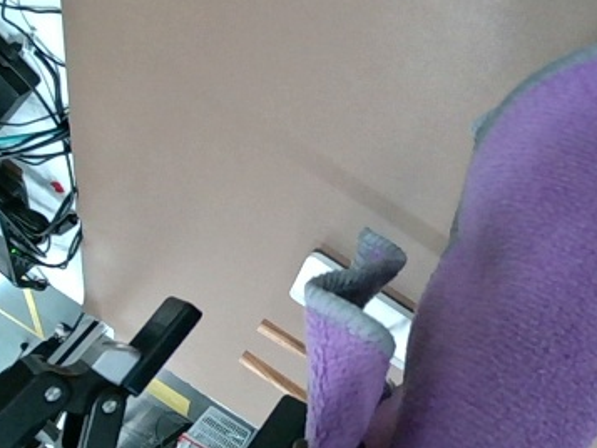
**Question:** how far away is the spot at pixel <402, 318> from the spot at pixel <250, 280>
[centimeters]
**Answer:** 22.7 cm.

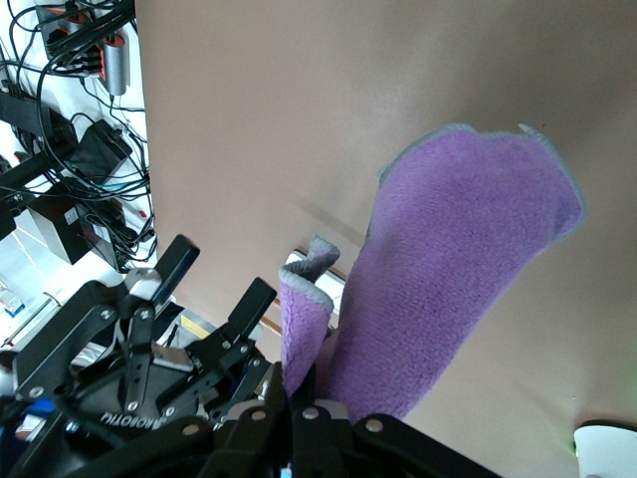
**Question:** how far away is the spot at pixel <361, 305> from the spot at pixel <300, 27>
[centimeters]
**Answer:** 37.6 cm.

